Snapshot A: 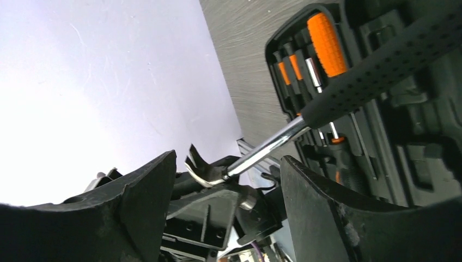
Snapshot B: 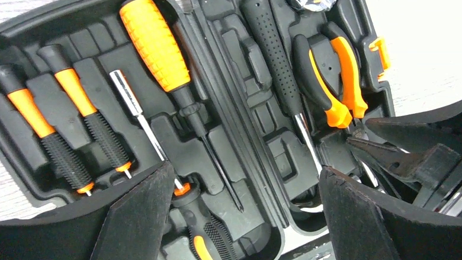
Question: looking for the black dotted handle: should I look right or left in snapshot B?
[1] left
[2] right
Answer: 1

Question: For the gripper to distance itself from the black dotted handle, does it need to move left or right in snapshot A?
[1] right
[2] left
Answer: 2

